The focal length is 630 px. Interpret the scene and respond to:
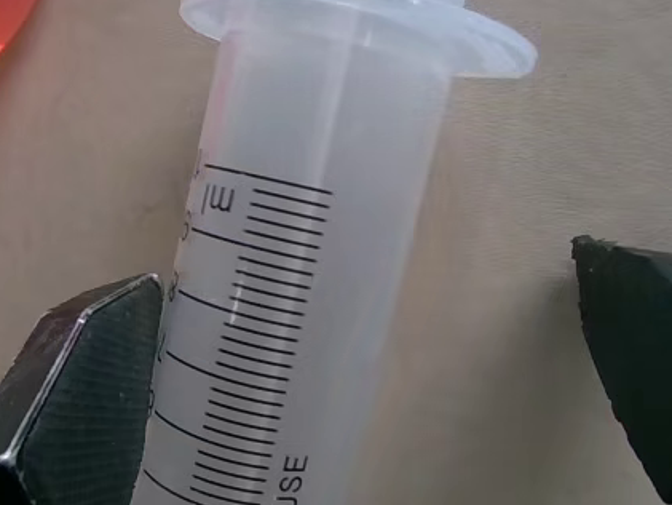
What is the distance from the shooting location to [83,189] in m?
0.118

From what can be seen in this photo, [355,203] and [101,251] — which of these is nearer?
[355,203]

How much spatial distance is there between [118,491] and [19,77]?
0.085 m

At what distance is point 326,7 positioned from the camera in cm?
8.3

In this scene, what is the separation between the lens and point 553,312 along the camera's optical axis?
0.100 metres

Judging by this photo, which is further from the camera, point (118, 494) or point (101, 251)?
point (101, 251)

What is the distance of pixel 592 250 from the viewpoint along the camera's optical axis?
90 mm

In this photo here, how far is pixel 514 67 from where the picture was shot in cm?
9.0

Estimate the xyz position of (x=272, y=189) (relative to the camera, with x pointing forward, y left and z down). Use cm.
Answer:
(8.3, 0.8, -0.8)

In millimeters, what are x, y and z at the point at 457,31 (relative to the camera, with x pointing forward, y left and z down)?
(83, -16, -29)

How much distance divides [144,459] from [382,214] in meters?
0.050

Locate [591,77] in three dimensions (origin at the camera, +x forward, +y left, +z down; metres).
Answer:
(0.099, -0.040, -0.027)

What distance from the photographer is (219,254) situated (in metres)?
0.085

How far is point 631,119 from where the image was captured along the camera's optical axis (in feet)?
0.323

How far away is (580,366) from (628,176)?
0.030 metres

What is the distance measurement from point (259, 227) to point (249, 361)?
0.018 m

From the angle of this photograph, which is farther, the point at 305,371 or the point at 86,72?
the point at 86,72

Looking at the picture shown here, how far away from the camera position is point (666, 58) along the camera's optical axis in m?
0.097

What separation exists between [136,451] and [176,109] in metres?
0.060

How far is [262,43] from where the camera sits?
0.085 m
